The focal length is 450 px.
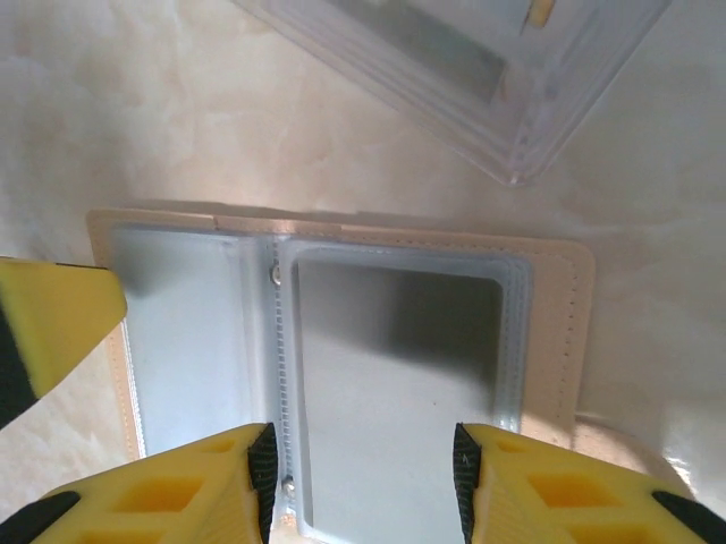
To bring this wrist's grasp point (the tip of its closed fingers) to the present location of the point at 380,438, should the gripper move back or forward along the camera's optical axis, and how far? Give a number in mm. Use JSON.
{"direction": "forward", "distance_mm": 35}

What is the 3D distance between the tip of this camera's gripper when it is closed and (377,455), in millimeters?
41

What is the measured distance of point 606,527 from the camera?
57 millimetres

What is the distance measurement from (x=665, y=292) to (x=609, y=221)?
0.018m

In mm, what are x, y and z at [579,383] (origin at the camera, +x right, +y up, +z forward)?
(49, -24, 100)

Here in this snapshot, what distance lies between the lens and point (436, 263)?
0.108 metres

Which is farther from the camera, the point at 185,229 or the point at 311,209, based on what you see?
the point at 185,229

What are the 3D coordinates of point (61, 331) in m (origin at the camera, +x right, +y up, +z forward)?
(-0.078, -0.014, 0.115)

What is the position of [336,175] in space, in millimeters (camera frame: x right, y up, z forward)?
(-7, 26, 115)

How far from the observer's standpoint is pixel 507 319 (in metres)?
0.104

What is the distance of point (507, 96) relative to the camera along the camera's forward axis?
0.303 feet

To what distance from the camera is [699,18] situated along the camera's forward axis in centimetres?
7.7

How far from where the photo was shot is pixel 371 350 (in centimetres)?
12.2

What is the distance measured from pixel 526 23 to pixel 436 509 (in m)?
0.123

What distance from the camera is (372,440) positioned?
0.130 m

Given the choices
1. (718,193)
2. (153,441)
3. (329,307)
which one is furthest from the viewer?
(153,441)

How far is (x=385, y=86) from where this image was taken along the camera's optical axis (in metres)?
0.103

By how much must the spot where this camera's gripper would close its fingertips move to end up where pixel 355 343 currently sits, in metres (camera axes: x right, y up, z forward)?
(-0.003, 0.017, 0.031)

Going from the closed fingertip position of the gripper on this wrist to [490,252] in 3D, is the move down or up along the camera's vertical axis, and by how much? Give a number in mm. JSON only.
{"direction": "up", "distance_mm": 41}

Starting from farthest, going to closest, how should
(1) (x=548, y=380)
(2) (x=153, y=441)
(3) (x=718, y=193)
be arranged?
(2) (x=153, y=441), (1) (x=548, y=380), (3) (x=718, y=193)

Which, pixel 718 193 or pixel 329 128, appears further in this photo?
pixel 329 128

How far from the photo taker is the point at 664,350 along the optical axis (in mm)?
91

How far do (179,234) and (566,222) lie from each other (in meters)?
0.115

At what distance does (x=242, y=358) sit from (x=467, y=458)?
0.087 meters

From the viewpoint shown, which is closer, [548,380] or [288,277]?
[548,380]

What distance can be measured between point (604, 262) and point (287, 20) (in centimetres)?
9.4

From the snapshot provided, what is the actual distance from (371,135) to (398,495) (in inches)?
3.99
